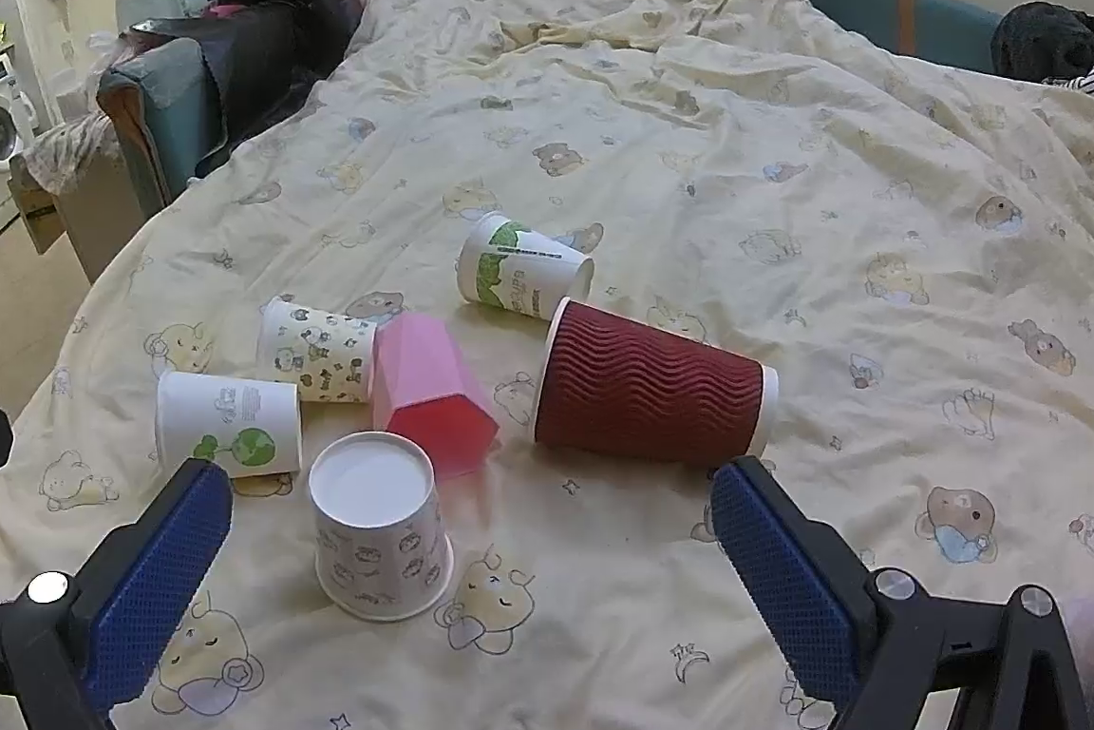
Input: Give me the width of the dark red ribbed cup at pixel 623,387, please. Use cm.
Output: The dark red ribbed cup at pixel 623,387 is approximately 6.8 cm in width.
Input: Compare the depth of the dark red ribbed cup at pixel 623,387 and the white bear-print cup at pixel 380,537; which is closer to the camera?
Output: From the camera's viewpoint, the closer of the dark red ribbed cup at pixel 623,387 and the white bear-print cup at pixel 380,537 is the white bear-print cup.
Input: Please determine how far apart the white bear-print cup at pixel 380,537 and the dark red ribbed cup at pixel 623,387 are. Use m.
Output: Taking depth into account, the white bear-print cup at pixel 380,537 and the dark red ribbed cup at pixel 623,387 are 0.142 m apart.
